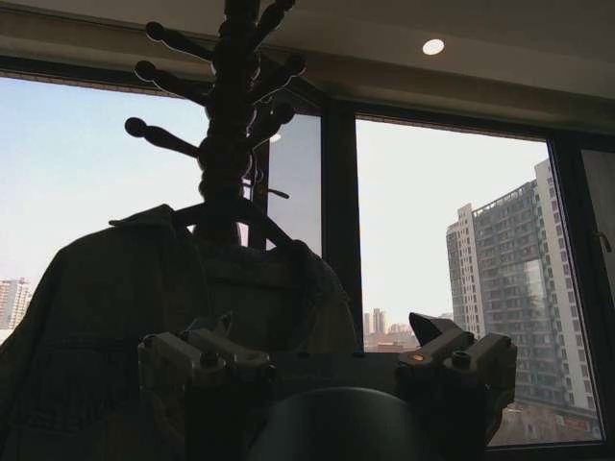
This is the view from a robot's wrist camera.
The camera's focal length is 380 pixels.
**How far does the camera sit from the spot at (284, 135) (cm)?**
158.6 centimeters

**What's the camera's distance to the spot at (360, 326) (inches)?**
56.6 inches

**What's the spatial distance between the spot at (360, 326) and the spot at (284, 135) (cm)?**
83.5 centimeters

